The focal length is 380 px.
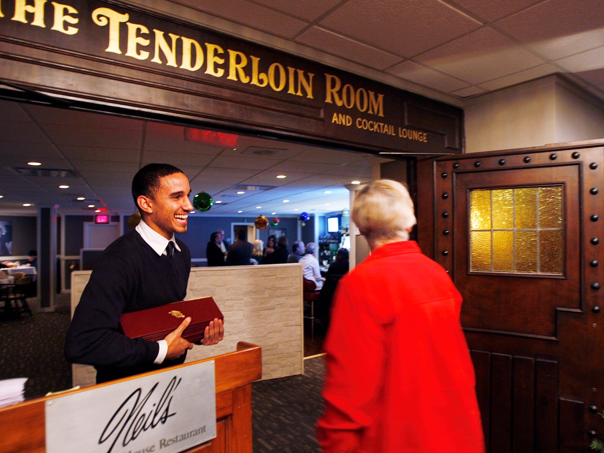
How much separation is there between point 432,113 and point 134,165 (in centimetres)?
453

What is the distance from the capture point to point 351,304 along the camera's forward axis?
3.51 ft

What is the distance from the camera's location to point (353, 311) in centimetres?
106

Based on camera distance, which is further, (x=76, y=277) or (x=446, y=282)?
(x=76, y=277)

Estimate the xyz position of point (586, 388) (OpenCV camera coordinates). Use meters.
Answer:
(1.73, 0.98, 2.23)

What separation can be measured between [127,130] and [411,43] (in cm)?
298

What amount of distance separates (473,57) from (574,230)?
128cm

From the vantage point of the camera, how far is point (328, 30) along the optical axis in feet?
6.88

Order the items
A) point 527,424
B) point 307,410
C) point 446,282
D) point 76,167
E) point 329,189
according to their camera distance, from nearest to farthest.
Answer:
1. point 446,282
2. point 527,424
3. point 307,410
4. point 76,167
5. point 329,189

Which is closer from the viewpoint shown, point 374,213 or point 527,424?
point 374,213

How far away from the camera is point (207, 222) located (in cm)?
1716

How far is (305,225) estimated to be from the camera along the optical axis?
18.6 meters

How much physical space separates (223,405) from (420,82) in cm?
254

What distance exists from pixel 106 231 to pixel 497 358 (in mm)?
16426

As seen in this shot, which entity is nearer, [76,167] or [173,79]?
[173,79]

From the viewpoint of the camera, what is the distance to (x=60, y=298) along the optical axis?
11.5 metres

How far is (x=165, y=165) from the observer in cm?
155

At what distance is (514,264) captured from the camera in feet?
8.18

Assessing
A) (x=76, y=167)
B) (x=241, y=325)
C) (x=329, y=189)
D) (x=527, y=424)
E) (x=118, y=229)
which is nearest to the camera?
(x=527, y=424)

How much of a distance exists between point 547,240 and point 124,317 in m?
2.47

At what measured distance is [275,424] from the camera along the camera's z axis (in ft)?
10.2

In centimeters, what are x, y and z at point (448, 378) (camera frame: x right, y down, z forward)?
(42, 44, 107)

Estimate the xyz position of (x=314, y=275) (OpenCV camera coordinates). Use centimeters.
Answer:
(24, 89, 692)
